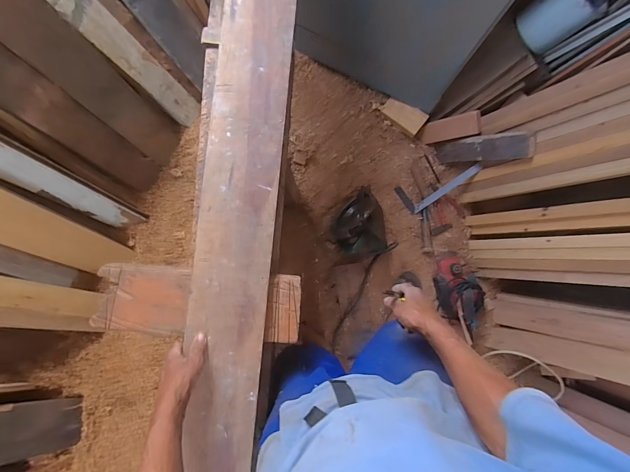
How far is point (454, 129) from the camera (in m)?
1.251
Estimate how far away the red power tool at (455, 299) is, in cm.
131.1
